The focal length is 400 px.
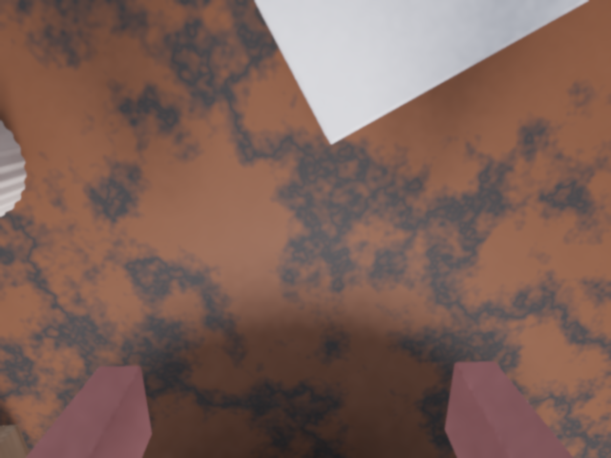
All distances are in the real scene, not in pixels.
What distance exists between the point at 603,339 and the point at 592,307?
0.01 meters

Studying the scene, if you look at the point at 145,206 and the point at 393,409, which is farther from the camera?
the point at 393,409

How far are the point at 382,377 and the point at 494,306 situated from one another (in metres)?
0.05

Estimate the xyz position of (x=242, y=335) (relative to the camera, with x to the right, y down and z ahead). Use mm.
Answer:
(-22, 36, 137)

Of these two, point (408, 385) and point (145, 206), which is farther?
point (408, 385)

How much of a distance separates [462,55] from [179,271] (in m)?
0.10

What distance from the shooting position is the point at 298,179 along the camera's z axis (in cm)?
12.0

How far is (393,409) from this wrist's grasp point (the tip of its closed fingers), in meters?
0.08

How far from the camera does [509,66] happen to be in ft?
0.36

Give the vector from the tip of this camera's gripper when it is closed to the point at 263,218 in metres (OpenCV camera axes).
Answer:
(-0.012, -0.039, 0.040)

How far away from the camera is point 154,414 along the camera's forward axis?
0.15 m

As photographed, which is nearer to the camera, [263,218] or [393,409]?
[263,218]

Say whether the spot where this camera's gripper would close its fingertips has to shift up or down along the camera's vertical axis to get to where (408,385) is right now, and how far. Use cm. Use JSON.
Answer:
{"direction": "down", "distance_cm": 2.1}

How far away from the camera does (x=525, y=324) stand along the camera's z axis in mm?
137

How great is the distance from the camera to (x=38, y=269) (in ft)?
0.42

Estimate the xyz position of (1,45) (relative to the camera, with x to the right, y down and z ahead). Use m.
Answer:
(-0.080, -0.049, 0.106)

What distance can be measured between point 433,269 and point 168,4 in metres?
0.11

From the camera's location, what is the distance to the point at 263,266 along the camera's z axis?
12.9 cm

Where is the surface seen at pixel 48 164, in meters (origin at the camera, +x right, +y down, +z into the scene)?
(-0.075, -0.019, 0.117)

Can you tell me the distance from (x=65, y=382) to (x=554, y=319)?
0.560 feet

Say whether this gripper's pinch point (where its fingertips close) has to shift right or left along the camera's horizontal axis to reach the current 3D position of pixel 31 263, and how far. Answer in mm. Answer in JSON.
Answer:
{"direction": "left", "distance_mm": 85}

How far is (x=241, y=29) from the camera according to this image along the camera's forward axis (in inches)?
4.18

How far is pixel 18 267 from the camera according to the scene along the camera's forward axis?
127 millimetres

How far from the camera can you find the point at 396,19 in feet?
0.27

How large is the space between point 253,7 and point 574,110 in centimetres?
9.4
